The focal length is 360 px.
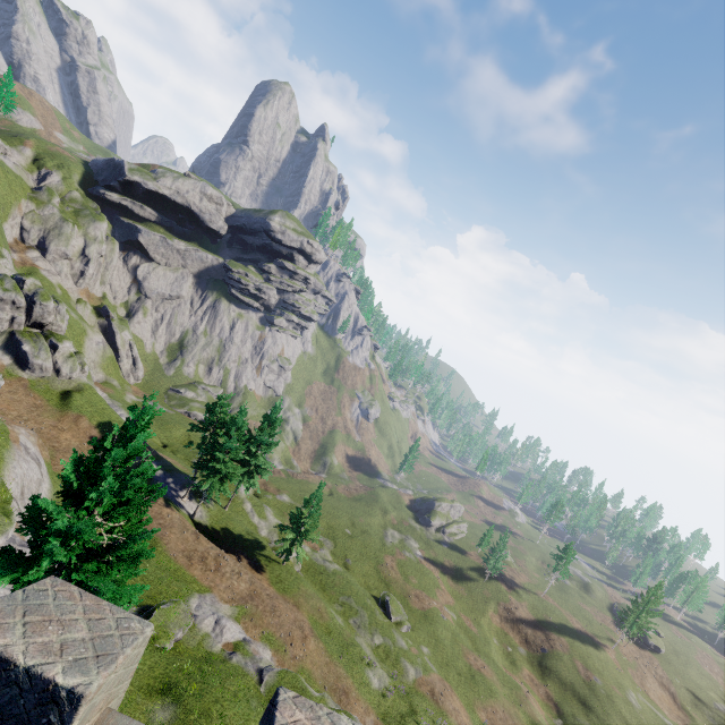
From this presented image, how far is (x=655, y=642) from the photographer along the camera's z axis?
70750mm

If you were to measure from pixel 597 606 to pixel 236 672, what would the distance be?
281ft

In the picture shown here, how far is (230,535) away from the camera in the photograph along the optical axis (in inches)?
1576

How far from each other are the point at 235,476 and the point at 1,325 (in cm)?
2818

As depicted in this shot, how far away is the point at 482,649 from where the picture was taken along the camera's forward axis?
168 feet

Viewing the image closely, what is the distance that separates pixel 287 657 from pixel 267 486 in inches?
1343

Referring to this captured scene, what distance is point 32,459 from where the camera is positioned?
26.3 metres

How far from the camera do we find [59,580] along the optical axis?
165 inches

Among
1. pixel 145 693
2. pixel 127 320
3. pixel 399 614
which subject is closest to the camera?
pixel 145 693

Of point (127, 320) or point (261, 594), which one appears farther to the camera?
point (127, 320)

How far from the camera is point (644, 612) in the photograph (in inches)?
2456

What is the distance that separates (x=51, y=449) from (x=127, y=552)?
94.1 feet

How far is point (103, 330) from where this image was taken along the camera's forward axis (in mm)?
60531

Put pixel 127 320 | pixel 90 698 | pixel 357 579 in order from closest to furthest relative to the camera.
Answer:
1. pixel 90 698
2. pixel 357 579
3. pixel 127 320

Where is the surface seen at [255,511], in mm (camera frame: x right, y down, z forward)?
(-14627, 20354, 49531)

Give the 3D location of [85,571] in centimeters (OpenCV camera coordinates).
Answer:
(-884, 667, 1157)

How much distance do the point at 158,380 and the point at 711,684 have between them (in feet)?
392

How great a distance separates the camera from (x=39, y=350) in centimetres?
3744

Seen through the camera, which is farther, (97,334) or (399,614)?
(97,334)

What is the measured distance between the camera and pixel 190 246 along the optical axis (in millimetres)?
75188

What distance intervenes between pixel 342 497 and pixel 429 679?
1437 inches

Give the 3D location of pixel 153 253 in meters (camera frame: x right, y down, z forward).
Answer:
(-41.48, -21.69, 71.94)

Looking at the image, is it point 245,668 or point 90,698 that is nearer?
point 90,698
